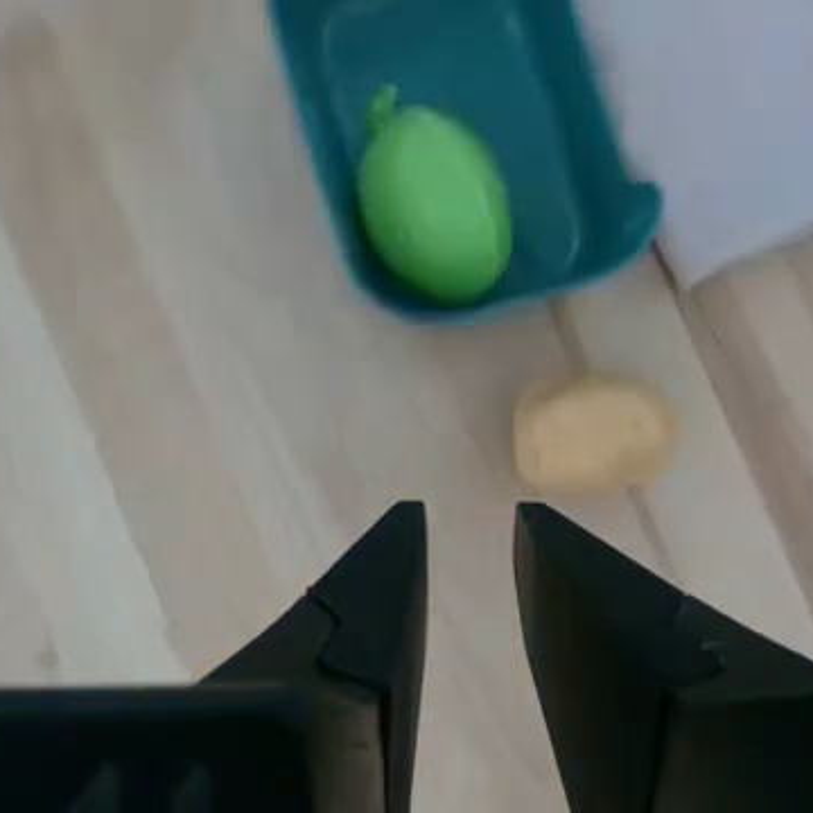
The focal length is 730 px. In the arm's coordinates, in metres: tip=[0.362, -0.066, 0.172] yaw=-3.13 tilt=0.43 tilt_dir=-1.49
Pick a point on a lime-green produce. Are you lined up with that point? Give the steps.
Lime-green produce: at (436, 202)
Spot straight below the gripper: (450, 500)
Offset right in the image ≈ -0.006 m
Offset up in the image ≈ 0.102 m
Image right, in the arm's axes = (cos(yaw), sin(yaw)) = (cos(-3.13), sin(-3.13)) = (-1.000, -0.012)
Image up, in the arm's axes = (-sin(yaw), cos(yaw)) = (0.012, -1.000)
Move = offset right * image right + offset up * image up = -0.006 * (-1.000, -0.012) + 0.102 * (0.012, -1.000) = (0.007, -0.102) m
Target = tip + move = (0.362, -0.066) + (0.007, -0.102) = (0.369, -0.168) m
Distance to move = sqrt(0.007^2 + (-0.102)^2) = 0.102 m
Lined up (within 0.02 m)? 0.102 >= 0.02, so no
